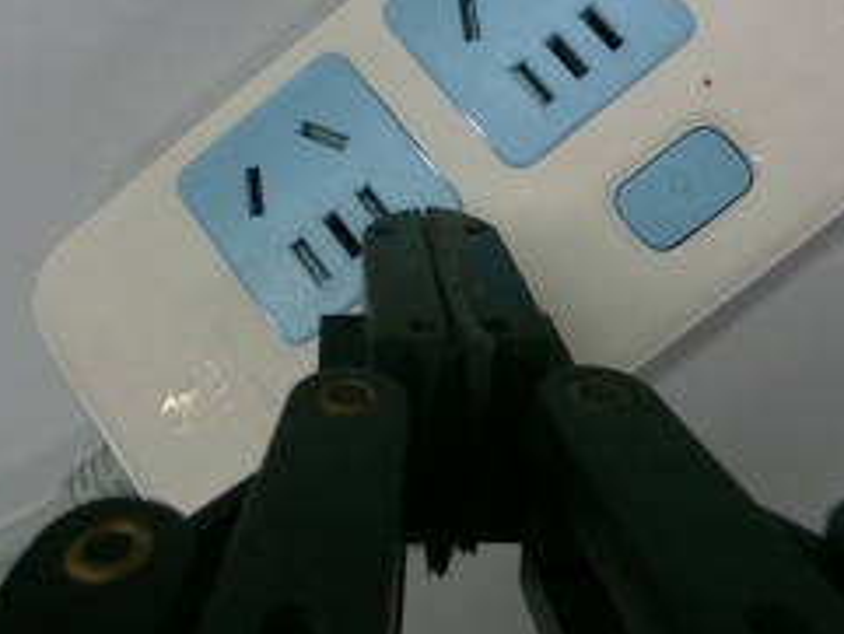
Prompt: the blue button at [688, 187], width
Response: 1.2 cm

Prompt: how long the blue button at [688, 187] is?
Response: 1.8 cm

